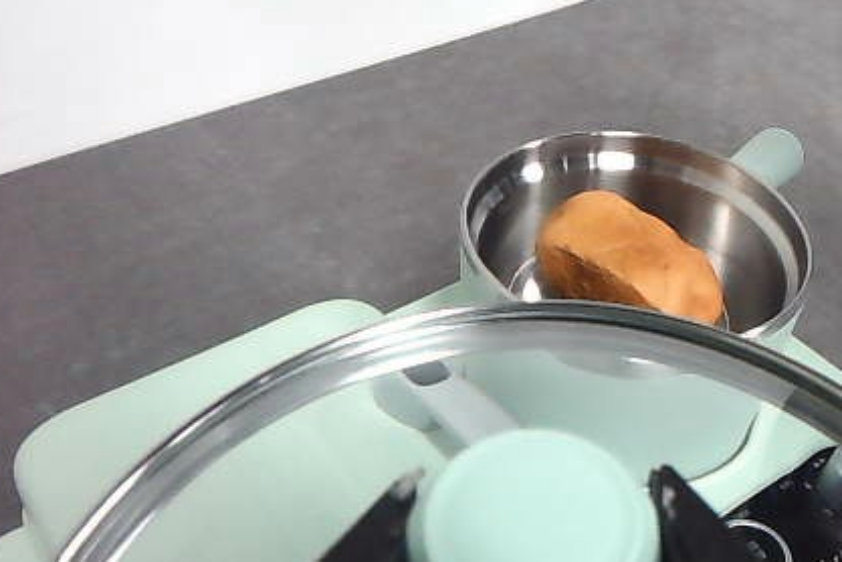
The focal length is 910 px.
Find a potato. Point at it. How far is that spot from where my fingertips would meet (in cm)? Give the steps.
Where the fingertips would meet: at (541, 504), depth ≈ 12.3 cm
Potato: at (606, 251), depth ≈ 40.2 cm
Ahead = object depth - fingertip depth = 40.2 - 12.3 = 27.9 cm
Right of the fingertips ≈ 3.1 cm
Down from the fingertips ≈ -4.4 cm
Distance = √(ahead² + right² + down²) = √(27.9² + 3.1² + (-4.4)²) = 28.4 cm
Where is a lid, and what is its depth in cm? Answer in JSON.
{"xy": [229, 510], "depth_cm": 34.9}
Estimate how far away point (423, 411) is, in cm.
37.5
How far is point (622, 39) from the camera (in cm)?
85.4
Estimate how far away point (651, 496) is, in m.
0.110
